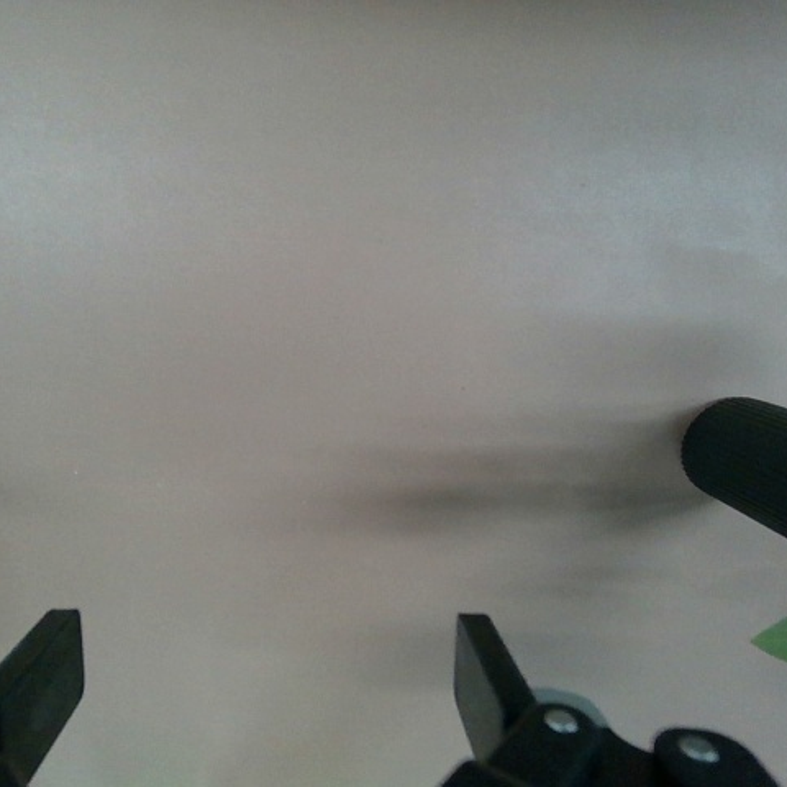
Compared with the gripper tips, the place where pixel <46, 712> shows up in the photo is lower.
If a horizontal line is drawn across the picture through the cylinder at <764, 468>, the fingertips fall below it.
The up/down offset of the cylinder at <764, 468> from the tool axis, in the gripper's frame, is 2.7 cm down.
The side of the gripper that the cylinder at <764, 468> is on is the right.
